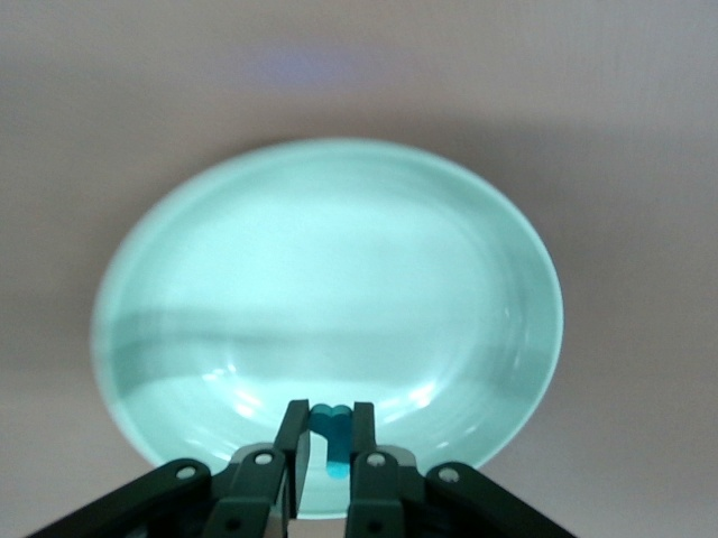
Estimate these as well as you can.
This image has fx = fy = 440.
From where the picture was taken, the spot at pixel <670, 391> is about 9.9 in away.
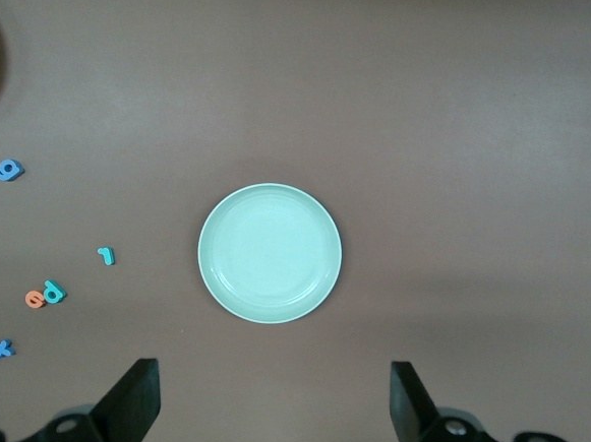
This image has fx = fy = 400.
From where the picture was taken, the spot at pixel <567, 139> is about 21.7 in away.
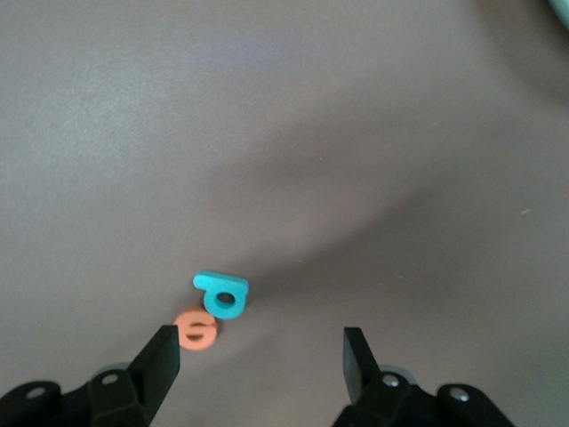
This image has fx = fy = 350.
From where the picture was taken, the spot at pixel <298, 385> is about 8.9 in away.
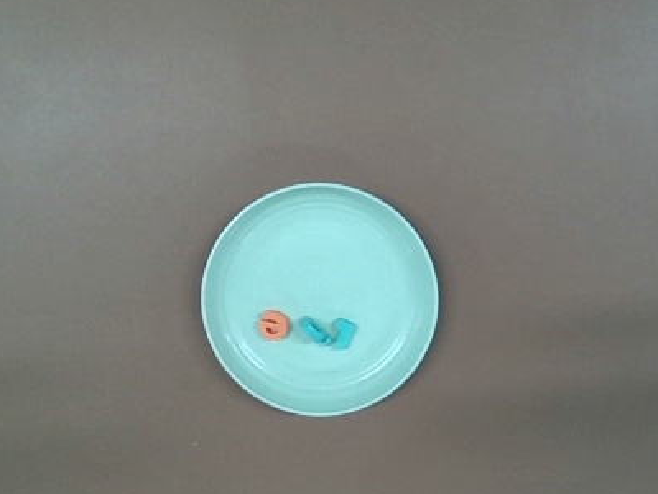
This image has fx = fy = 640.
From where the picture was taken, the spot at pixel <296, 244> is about 21.5 in away.
